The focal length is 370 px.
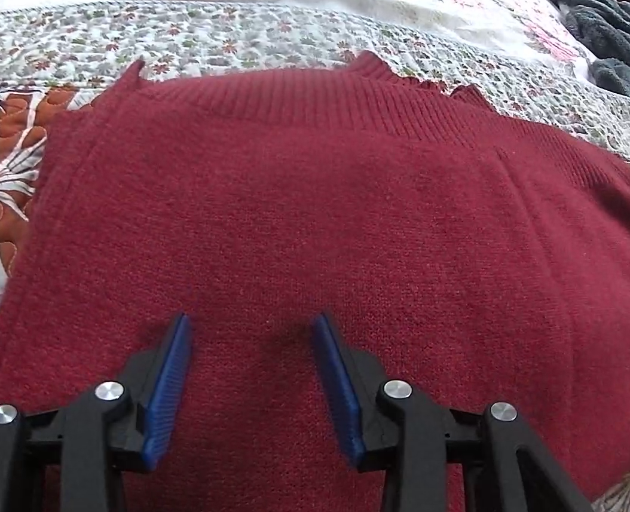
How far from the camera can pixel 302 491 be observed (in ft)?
0.33

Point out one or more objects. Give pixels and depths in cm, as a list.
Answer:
- dark red knitted sweater [312, 208]: 16.0 cm

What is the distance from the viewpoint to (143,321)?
0.379 feet

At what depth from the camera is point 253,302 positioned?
0.13 metres

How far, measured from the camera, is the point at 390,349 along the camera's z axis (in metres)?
0.13

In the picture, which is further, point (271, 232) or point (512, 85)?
point (512, 85)

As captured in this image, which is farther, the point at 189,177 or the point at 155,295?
the point at 189,177

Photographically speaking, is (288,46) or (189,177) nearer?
(189,177)

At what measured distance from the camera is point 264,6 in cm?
30.5

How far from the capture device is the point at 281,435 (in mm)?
110

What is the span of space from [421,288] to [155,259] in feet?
0.35

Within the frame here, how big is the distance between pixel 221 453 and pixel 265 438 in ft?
0.05

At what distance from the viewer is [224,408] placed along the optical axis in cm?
11.0

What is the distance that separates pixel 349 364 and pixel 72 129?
0.17 m

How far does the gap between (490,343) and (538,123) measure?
0.23 meters

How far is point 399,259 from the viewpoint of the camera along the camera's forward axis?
15.5cm

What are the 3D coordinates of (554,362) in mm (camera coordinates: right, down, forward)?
(113, 51, 140)

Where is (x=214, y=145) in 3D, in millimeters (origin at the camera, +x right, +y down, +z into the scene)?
(-48, -54, 167)
